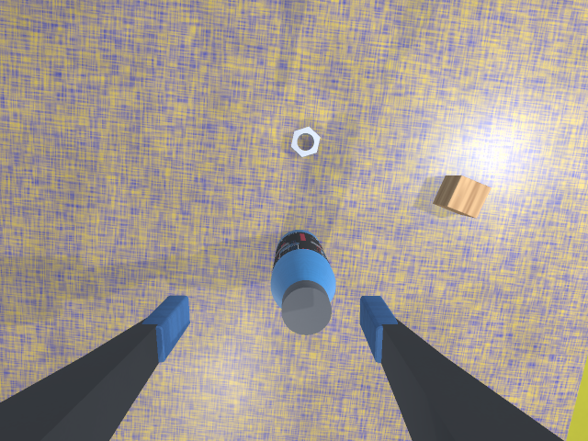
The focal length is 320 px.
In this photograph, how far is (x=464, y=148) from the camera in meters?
0.321

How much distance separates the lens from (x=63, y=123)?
31.2cm

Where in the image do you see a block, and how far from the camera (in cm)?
(461,196), 29.6 cm

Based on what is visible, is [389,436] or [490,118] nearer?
[490,118]

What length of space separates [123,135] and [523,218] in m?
0.420

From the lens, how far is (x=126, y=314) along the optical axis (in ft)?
1.119

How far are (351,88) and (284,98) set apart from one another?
0.220ft

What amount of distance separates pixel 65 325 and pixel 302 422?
0.931 ft

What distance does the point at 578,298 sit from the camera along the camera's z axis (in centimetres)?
34.6

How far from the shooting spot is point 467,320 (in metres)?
0.347

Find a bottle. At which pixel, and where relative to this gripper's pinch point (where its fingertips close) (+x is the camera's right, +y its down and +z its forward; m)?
(301, 279), offset (0.014, -0.005, 0.051)

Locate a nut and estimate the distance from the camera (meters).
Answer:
(309, 133), 0.304 meters

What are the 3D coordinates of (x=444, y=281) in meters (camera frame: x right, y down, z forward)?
(0.162, 0.066, 0.341)

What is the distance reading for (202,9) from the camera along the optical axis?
0.982 ft

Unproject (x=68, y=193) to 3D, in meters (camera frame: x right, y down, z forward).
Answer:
(-0.230, -0.028, 0.322)

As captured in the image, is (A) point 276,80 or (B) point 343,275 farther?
(B) point 343,275

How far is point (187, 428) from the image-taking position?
361 mm

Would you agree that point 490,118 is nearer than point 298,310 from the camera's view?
No

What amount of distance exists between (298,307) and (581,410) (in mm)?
1614

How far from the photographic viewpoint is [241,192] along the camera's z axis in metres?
0.324
